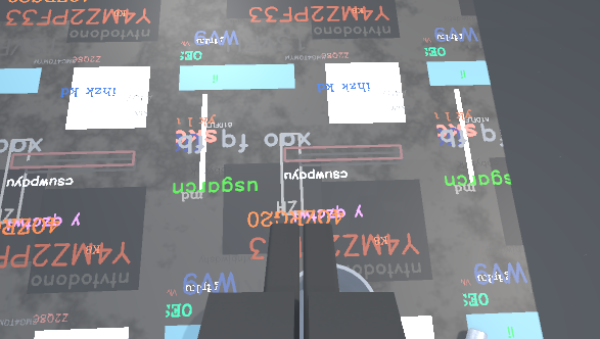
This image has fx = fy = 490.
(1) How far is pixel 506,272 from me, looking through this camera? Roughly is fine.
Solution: 20 in.
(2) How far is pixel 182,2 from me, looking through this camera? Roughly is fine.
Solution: 25 in.
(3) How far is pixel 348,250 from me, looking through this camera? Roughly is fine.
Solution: 20 in.
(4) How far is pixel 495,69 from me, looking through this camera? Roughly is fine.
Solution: 65 in.
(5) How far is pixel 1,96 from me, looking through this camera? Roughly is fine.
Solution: 22 in.
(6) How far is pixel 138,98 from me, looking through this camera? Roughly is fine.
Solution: 23 in.
